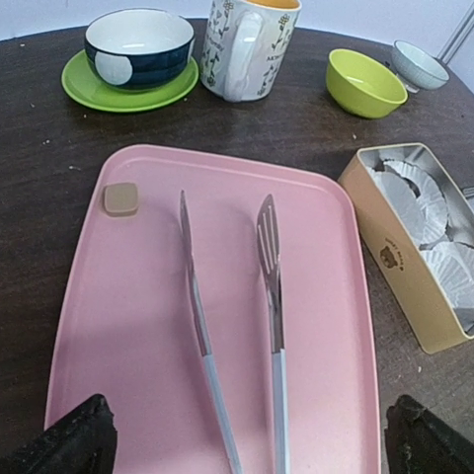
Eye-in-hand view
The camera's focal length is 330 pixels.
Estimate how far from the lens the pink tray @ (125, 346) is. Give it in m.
0.200 m

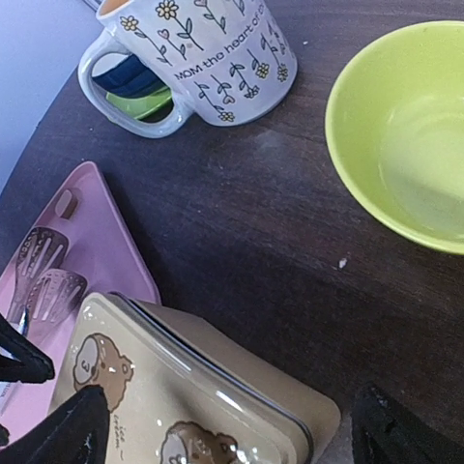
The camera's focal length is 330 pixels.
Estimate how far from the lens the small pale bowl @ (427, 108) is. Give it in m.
0.141 m

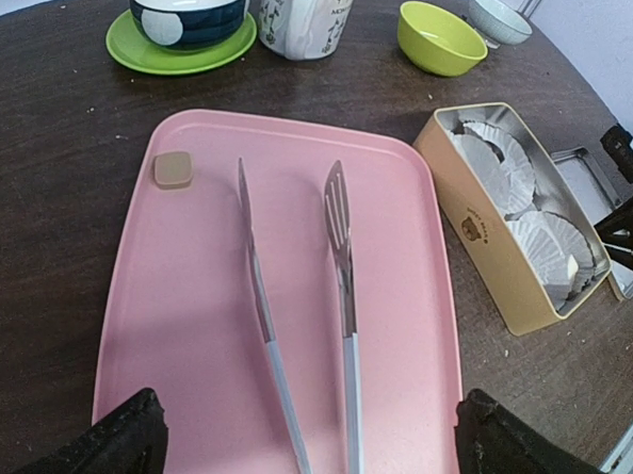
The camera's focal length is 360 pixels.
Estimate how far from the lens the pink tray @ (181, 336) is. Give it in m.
0.195 m

